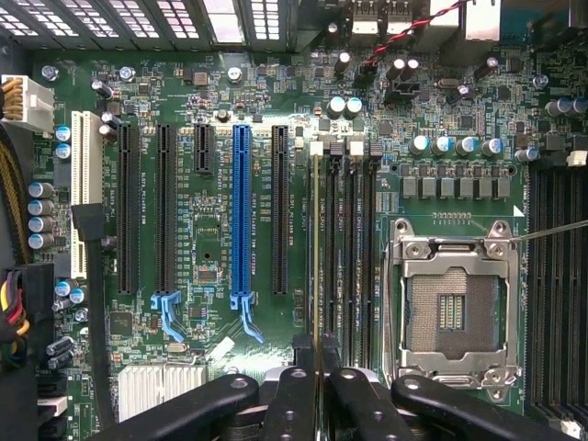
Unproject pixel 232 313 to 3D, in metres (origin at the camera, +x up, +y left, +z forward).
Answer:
(-0.049, 0.033, 0.199)

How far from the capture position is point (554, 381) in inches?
7.89

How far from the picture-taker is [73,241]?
182 millimetres

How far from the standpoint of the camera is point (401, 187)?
0.653ft

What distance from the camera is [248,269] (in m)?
0.192

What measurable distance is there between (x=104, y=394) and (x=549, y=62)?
30.8 cm

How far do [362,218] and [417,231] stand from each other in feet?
0.105

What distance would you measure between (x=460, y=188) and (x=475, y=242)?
31mm

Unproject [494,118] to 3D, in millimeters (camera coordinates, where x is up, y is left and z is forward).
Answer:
(60, -113, 201)

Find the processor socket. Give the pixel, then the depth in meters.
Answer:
(453,307), 0.200 meters

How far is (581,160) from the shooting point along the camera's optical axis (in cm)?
18.3

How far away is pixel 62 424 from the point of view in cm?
19.5

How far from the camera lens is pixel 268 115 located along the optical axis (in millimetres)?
198

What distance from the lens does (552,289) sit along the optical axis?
0.655 feet

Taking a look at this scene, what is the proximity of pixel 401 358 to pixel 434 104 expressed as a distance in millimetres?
142
